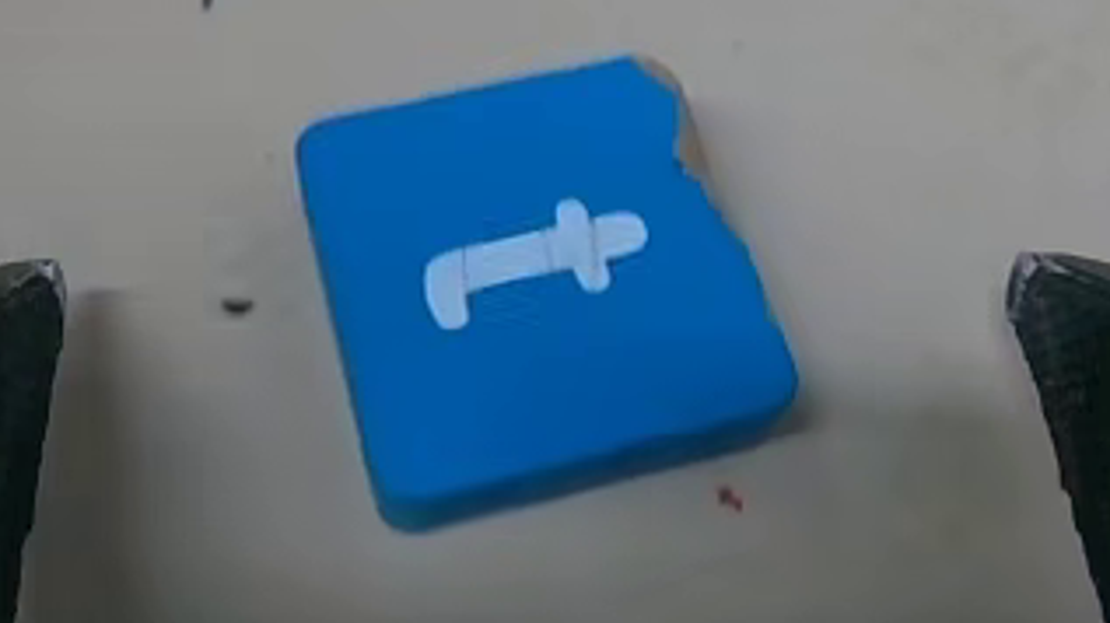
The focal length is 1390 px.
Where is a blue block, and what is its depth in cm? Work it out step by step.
Location: (555, 327)
Edges: (337, 333), (735, 234)
Apparent size = √((735 - 337)² + (333 - 234)²) = 410 px
Physical size ≈ 2.9 cm
Depth = focal length × physical size / apparent size = 1390 × 2.9 / 410 = 9.8 cm
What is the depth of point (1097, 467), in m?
0.09
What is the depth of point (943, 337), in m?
0.10
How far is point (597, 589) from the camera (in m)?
0.10
